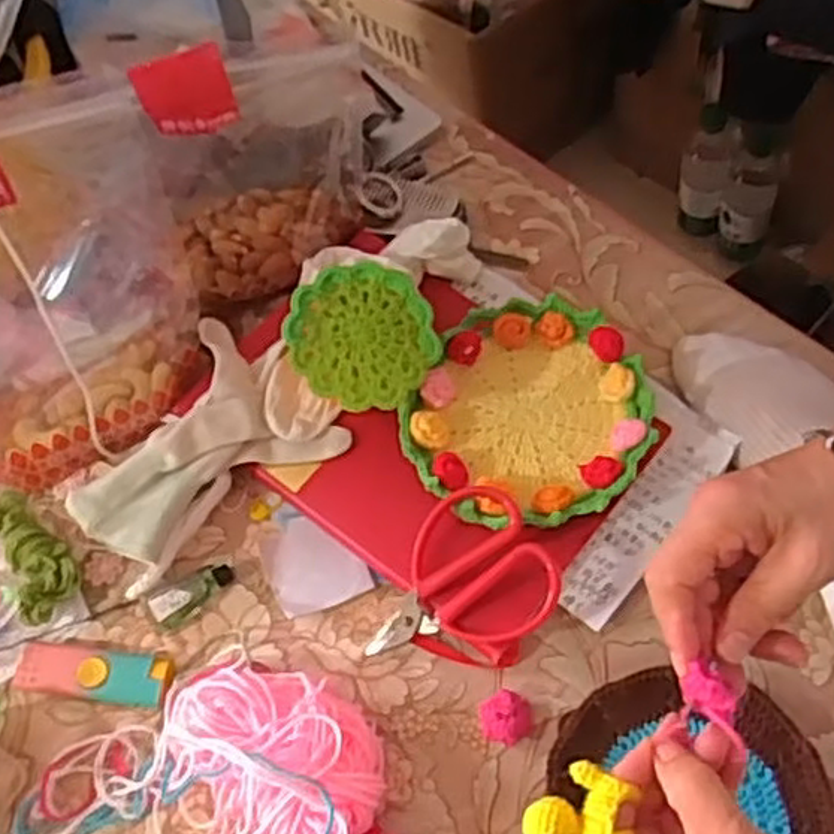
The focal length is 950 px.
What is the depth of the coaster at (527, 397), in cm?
55.8
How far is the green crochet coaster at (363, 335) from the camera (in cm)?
52.7
